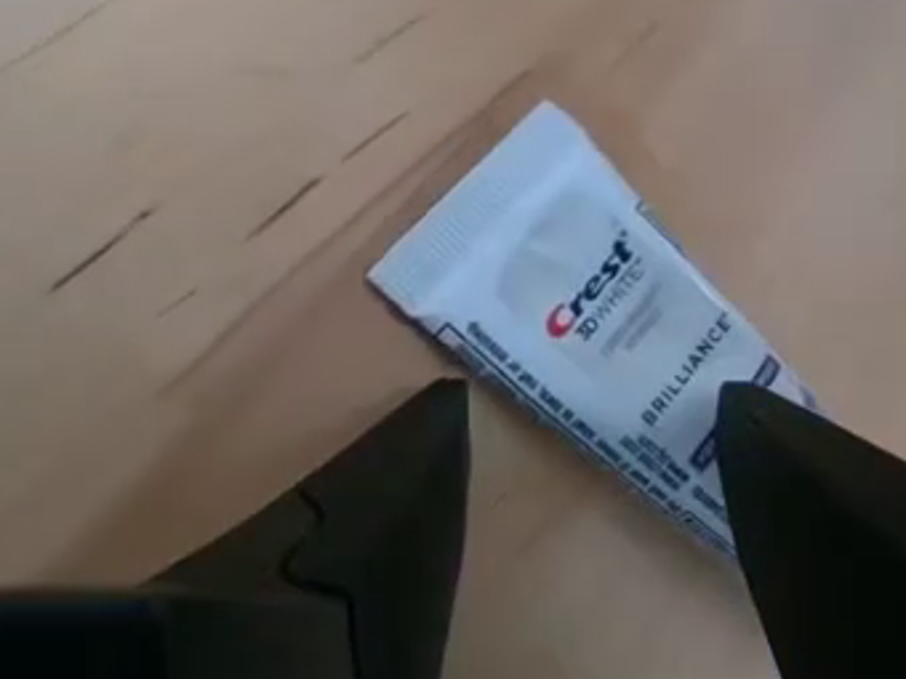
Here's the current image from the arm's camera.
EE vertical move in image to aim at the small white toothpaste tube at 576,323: up
